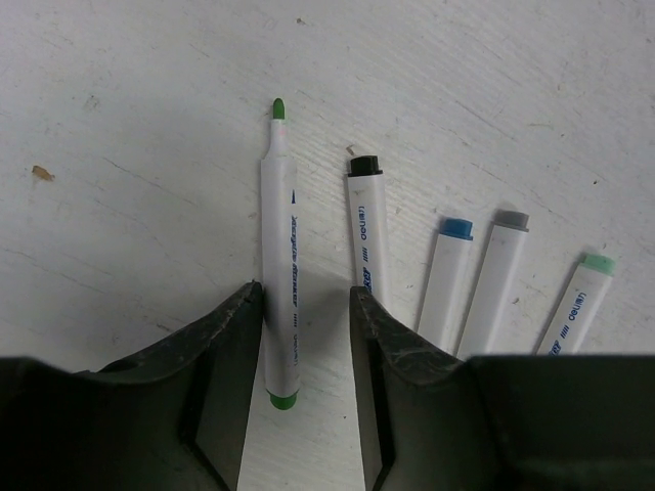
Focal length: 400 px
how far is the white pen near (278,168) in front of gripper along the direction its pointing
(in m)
roughly 0.026 m

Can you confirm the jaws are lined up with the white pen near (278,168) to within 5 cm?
yep

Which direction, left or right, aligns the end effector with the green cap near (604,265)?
right

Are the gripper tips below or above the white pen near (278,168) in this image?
below

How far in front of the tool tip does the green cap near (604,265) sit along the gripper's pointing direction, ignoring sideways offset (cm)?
roughly 1.7 cm

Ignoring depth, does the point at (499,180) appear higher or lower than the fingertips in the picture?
higher

